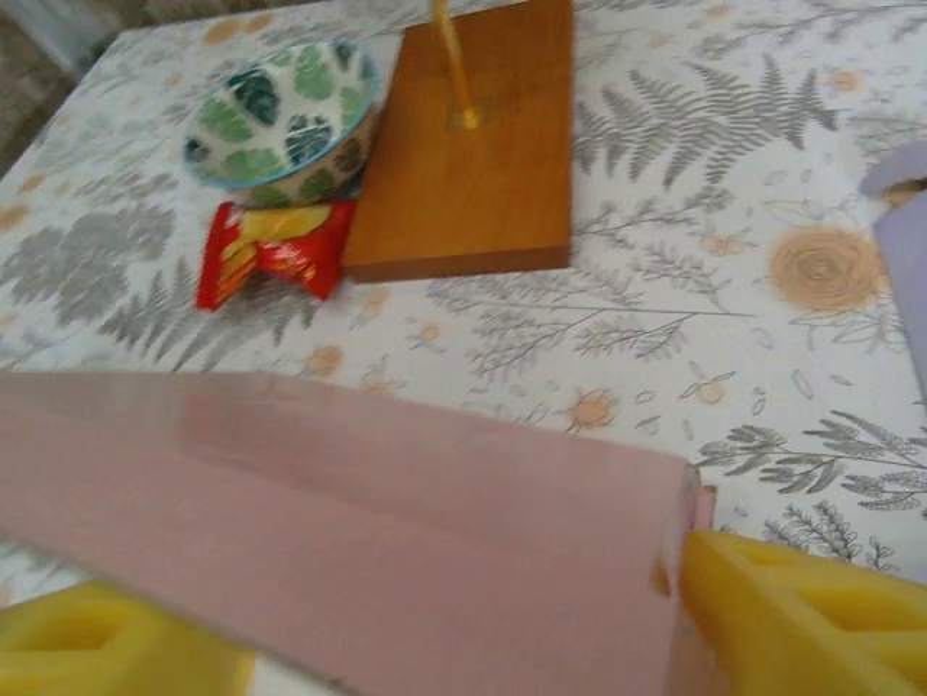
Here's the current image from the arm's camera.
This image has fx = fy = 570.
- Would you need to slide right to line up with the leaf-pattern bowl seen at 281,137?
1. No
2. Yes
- 1. No
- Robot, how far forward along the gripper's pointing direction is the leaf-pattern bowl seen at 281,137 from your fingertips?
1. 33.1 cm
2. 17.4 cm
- 1. 33.1 cm
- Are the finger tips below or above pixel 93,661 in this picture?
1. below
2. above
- 2. above
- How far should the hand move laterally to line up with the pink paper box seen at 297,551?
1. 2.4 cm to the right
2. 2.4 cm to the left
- 2. 2.4 cm to the left
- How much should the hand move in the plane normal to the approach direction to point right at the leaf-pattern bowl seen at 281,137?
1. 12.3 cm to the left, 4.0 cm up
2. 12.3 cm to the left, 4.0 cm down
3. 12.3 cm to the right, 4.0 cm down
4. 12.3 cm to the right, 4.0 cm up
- 1. 12.3 cm to the left, 4.0 cm up
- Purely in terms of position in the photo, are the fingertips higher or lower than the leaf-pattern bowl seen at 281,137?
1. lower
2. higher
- 1. lower
